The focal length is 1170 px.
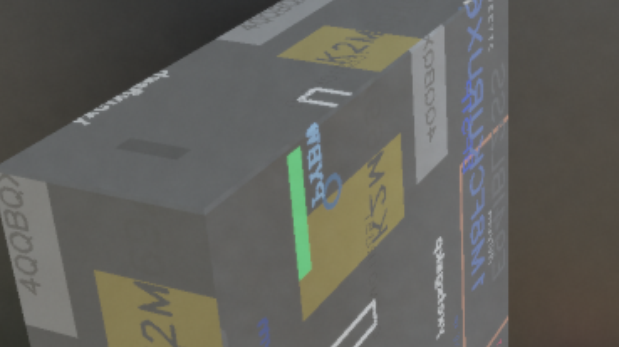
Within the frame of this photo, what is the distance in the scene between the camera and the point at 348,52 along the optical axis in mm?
307

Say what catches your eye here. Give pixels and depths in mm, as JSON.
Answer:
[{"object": "box", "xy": [280, 300], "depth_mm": 267}]

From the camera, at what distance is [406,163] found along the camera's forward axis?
1.034ft

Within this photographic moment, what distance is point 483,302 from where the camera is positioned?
39.0cm

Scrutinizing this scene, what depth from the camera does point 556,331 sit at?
465 millimetres

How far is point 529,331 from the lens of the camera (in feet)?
1.52

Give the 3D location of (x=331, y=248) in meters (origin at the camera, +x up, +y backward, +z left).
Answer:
(-0.018, -0.284, -0.005)

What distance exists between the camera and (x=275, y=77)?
0.29m

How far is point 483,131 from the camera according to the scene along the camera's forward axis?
1.192 ft

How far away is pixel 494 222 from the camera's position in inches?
15.18

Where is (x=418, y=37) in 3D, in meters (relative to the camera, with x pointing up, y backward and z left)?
(0.037, -0.314, -0.029)
